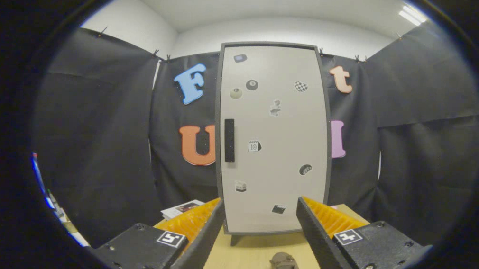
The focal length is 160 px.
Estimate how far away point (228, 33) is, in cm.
136.3
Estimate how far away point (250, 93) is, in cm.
46.8
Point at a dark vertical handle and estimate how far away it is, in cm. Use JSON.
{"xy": [229, 140], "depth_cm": 45.2}
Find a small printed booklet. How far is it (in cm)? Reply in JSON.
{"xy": [180, 209], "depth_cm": 65.0}
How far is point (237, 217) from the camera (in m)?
0.47
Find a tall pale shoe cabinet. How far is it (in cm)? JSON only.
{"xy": [274, 137], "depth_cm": 46.8}
